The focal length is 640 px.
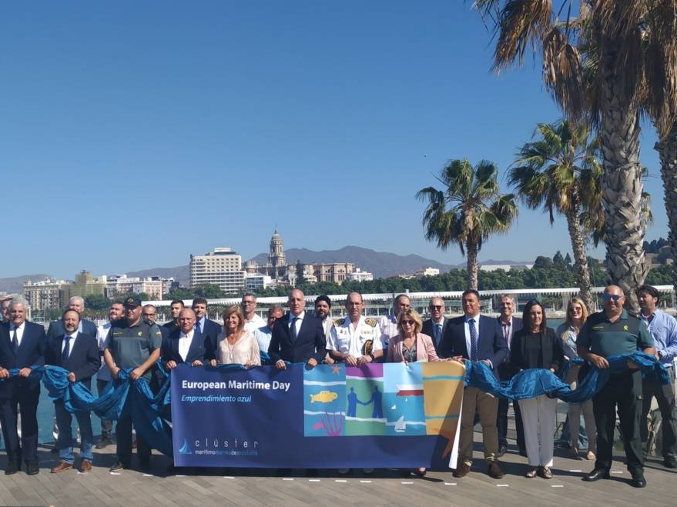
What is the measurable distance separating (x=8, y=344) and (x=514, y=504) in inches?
224

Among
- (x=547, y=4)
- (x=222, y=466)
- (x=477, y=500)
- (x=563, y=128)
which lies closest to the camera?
(x=477, y=500)

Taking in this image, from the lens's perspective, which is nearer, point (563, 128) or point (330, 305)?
point (330, 305)

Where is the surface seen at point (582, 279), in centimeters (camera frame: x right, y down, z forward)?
(868, 93, 2274)

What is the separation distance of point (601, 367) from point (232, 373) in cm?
386

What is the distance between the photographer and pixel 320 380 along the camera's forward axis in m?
6.92

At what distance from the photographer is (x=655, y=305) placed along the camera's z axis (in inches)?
296

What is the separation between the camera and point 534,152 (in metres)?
21.7

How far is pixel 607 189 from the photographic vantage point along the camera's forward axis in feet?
29.7

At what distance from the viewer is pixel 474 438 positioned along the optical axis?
28.7 ft

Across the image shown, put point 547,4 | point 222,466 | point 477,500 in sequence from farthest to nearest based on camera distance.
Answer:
point 547,4, point 222,466, point 477,500

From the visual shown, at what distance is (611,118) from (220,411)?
651 centimetres

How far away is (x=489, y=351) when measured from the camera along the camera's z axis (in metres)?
7.21

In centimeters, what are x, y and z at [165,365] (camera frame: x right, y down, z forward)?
(-198, 128, 739)

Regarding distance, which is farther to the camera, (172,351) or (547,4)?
(547,4)

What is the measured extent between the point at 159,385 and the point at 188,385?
555 mm

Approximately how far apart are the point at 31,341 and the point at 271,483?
3257mm

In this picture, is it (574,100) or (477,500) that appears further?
(574,100)

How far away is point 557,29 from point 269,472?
7.61 m

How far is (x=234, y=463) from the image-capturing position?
6940 mm

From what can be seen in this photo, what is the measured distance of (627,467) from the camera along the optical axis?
6654mm

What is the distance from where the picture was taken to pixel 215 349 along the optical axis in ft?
24.6

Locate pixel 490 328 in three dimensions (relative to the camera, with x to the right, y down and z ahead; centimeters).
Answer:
(172, 86, 726)
